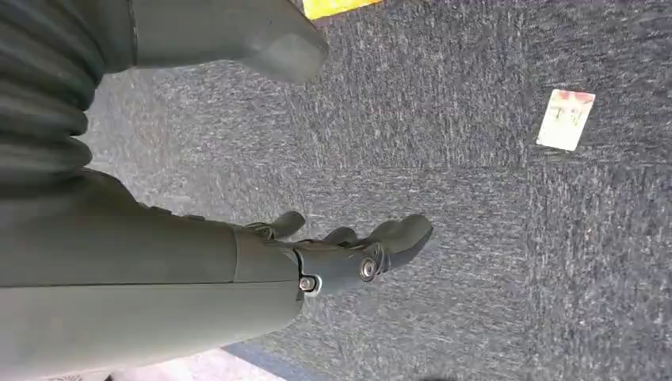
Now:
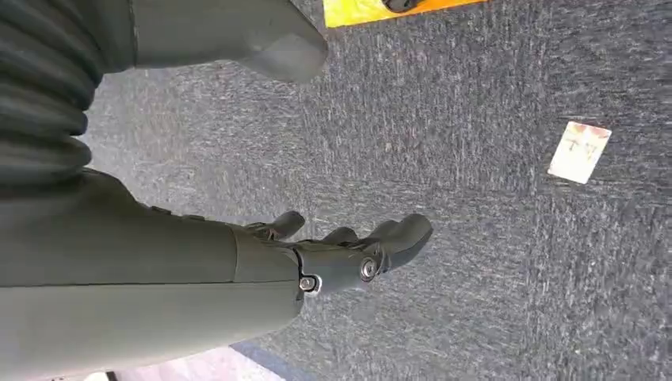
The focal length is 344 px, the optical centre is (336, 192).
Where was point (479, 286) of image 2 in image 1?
[479, 266]
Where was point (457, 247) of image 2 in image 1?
[454, 228]
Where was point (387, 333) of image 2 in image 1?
[391, 324]
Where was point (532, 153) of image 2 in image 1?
[520, 125]
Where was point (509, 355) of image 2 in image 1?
[515, 333]
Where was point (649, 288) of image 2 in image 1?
[647, 250]
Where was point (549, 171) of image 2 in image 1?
[538, 142]
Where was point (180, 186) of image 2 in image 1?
[173, 196]
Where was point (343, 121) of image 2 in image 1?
[330, 112]
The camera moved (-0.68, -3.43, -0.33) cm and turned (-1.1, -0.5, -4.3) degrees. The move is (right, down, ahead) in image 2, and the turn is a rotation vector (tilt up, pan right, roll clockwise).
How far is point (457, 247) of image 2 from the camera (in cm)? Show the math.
Same point in image 1: (454, 228)
Lens distortion: small
With the camera's turn undone = (454, 228) rotated by (1.1, 0.5, 4.3) degrees = (454, 230)
Disparity in y = 230 - 247 = -17 px
Pixels from centre = 230 - 192 = 38 px
Depth = (focal length · move down - pixels from centre · move ahead) / disparity = (344 · (-3.43) - 38 · (-0.33)) / (-17) = (-1179.92 - (-12.54)) / (-17) = -1167.38 / (-17) = 68.7 cm
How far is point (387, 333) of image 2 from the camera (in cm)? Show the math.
Same point in image 1: (391, 324)
Lens distortion: small
With the camera's turn undone = (391, 324) rotated by (1.1, 0.5, 4.3) degrees = (384, 320)
Disparity in y = 320 - 333 = -13 px
Pixels from centre = 320 - 192 = 128 px
Depth = (focal length · move down - pixels from centre · move ahead) / disparity = (344 · (-3.43) - 128 · (-0.33)) / (-13) = (-1179.92 - (-42.24)) / (-13) = -1137.68 / (-13) = 87.5 cm
